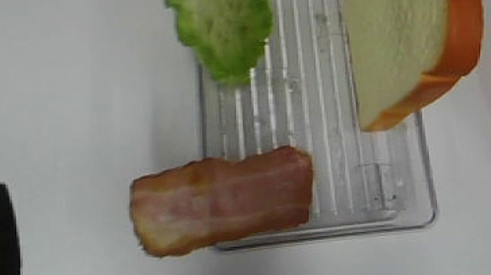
Question: is the brownish-pink bacon strip over 0.079 meters wide
Answer: no

Question: I want to know how far the slice at (412, 3) is from the camera. Roughly is fine.
Answer: approximately 0.36 meters

